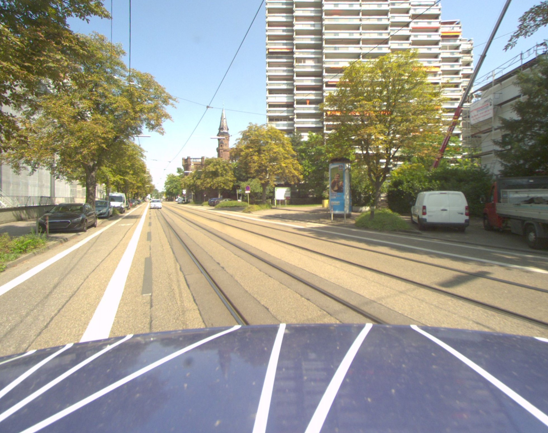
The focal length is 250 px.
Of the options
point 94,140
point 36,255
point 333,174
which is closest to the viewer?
point 36,255

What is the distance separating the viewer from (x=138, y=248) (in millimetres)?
8944

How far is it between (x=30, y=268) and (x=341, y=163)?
16.0m

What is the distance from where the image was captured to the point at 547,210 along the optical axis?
20.4 ft

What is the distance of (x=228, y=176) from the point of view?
181 ft

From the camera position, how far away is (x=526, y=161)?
1141cm

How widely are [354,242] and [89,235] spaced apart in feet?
40.9

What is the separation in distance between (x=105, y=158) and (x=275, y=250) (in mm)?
17287

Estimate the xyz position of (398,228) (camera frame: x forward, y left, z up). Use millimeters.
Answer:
(11027, -5474, -493)

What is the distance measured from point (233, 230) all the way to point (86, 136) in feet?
33.3

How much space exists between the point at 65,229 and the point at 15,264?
6478 mm

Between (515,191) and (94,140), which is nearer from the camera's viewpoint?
(515,191)

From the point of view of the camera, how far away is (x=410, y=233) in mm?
10416

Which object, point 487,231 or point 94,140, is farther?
point 94,140

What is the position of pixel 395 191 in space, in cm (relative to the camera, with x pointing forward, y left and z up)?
(1925, -943, 194)

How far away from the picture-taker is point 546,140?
10.0 m

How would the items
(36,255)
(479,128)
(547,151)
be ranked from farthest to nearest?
(479,128), (547,151), (36,255)

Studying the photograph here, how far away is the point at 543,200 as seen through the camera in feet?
23.9

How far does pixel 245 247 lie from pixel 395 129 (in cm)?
1397

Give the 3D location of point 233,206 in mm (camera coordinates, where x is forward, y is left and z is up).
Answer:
(41195, 6421, 1696)

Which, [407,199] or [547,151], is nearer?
[547,151]

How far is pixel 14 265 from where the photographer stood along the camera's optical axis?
6896mm

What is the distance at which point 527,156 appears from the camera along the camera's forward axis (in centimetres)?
1099
